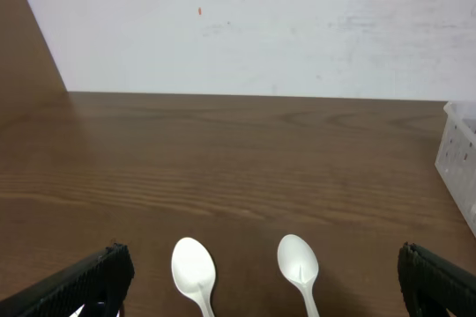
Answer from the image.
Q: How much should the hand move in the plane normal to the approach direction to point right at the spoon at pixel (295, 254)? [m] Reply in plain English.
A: It's 0.034 m to the right and 0.135 m down.
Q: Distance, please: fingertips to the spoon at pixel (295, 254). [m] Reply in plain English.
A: approx 0.197 m
